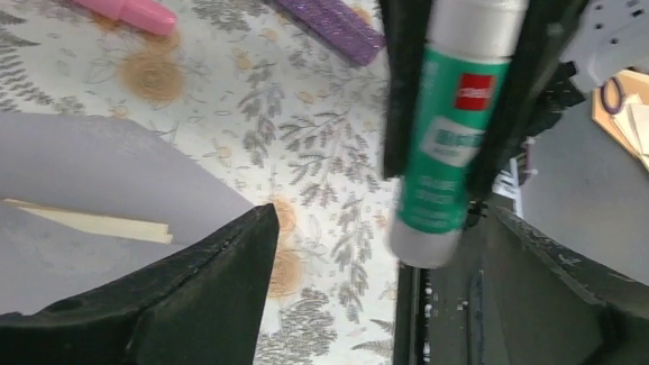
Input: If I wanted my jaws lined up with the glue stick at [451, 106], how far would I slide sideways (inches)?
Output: 0.7 in right
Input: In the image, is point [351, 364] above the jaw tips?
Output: no
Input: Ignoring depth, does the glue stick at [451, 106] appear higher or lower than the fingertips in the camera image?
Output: higher
